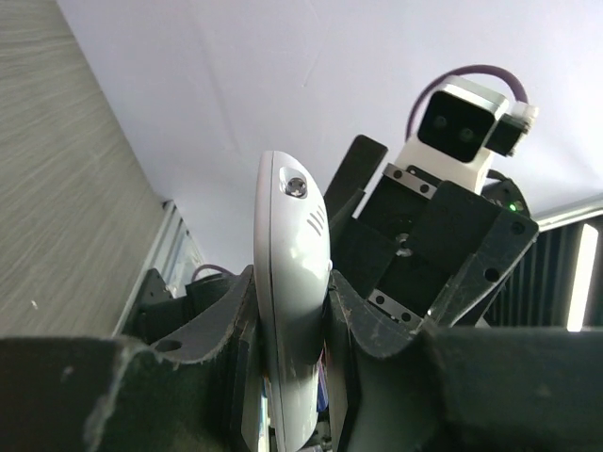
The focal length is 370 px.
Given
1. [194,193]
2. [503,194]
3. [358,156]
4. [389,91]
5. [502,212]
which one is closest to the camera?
[502,212]

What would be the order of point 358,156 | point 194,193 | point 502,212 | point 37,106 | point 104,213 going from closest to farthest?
point 502,212 < point 358,156 < point 37,106 < point 104,213 < point 194,193

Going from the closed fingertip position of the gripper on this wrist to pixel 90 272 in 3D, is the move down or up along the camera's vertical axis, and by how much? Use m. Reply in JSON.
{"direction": "down", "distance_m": 0.030}

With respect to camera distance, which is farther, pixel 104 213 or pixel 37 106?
pixel 104 213

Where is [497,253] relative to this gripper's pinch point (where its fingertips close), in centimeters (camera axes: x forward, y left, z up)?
(5.3, -11.0, 0.4)

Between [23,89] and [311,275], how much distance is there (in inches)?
16.89

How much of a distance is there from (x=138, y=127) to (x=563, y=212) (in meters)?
0.905

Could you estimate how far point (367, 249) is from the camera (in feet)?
0.790

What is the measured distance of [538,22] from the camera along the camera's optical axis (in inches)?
24.43

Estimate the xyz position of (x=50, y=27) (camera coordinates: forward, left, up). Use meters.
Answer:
(0.461, 0.318, 0.252)

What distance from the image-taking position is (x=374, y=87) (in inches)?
25.38

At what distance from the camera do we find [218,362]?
57 mm

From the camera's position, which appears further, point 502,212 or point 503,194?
point 503,194

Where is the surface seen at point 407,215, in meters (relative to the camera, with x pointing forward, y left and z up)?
(0.246, -0.070, 0.009)

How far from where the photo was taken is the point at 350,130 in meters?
0.680

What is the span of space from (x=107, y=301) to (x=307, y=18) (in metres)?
0.496

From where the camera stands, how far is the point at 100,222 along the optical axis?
447 mm

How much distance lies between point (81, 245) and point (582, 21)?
0.845m

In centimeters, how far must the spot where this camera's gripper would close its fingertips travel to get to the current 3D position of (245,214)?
60.1

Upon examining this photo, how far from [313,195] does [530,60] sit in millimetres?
742

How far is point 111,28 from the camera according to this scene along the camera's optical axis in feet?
1.771

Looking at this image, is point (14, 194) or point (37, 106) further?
point (37, 106)

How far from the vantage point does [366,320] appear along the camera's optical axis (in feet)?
0.290

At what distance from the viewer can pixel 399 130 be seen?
27.30 inches

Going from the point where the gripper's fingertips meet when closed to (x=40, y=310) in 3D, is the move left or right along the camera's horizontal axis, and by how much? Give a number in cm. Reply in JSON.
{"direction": "left", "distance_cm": 22.3}

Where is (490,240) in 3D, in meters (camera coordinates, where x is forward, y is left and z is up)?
(0.205, -0.105, -0.007)

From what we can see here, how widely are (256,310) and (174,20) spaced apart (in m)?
0.584
